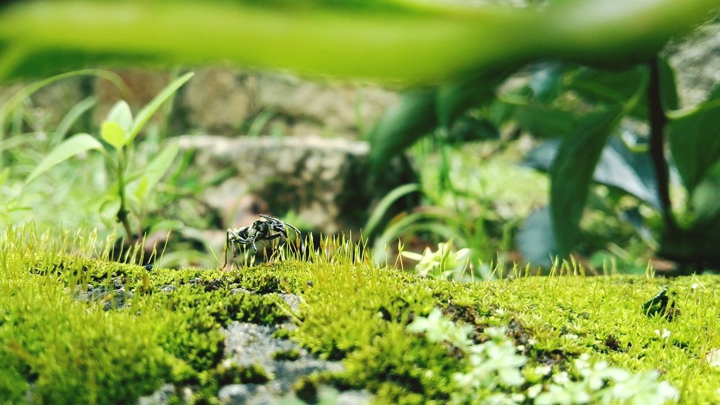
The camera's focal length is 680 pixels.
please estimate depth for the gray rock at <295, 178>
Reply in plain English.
Along the camera's viewing axis, the gray rock at <295, 178> is 39.0 cm out.
